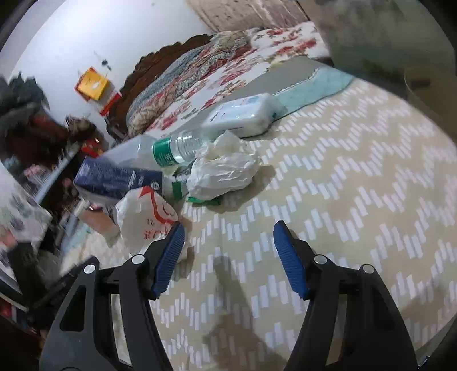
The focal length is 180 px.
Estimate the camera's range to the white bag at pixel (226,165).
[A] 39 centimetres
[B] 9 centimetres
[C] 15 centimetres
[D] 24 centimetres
[C]
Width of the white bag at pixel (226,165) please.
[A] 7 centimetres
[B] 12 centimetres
[A]
